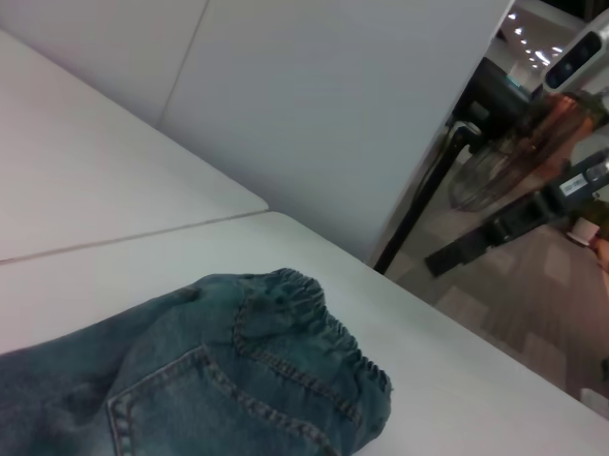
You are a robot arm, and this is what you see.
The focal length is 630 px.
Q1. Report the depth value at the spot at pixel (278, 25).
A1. About 0.857 m

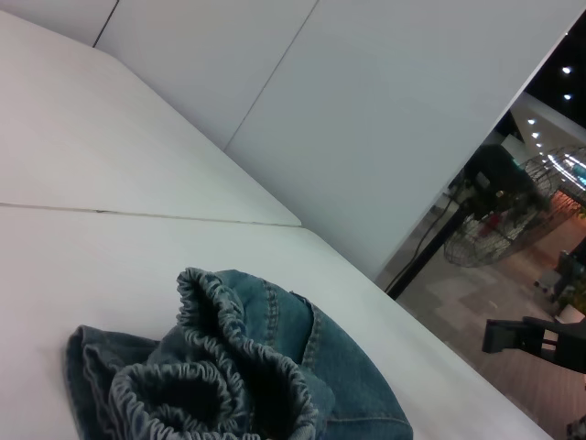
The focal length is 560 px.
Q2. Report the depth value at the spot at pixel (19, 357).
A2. About 0.328 m

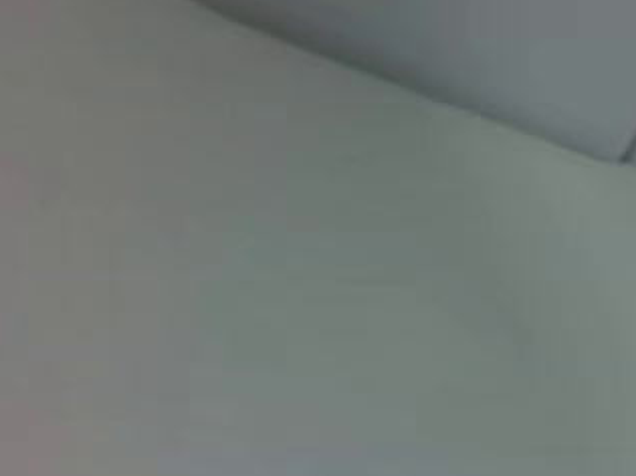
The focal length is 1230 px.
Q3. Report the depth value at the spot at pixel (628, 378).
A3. About 0.622 m

